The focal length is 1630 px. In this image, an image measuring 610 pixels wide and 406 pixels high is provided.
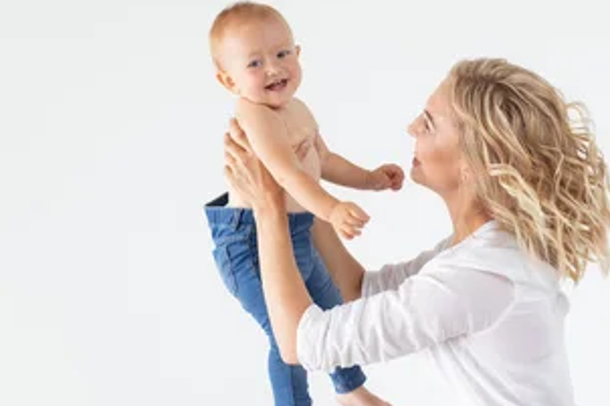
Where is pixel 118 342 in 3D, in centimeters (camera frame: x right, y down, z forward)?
(-47, 35, 413)

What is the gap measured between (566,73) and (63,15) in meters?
1.23

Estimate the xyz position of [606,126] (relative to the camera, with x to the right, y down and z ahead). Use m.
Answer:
(0.70, -0.18, 3.77)

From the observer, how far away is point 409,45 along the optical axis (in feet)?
12.7

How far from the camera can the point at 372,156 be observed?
3917mm

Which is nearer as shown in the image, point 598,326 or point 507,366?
point 507,366

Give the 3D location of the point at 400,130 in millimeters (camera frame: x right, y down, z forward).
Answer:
(229, -174, 3890)

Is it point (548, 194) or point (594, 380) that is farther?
point (594, 380)

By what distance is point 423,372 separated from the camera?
4.07 metres

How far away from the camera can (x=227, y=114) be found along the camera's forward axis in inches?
156

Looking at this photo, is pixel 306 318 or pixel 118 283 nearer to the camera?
pixel 306 318

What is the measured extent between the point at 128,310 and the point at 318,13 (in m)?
0.89

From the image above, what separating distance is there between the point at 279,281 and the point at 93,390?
1.81 meters

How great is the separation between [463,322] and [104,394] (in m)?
1.90

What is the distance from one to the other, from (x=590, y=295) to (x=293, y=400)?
1.40 m

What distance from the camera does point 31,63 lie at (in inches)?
159

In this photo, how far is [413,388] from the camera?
13.4 feet

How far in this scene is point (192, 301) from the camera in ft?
13.4

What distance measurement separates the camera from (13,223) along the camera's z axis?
4108mm

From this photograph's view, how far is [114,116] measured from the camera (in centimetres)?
403

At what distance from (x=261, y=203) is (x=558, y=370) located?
1.74 ft
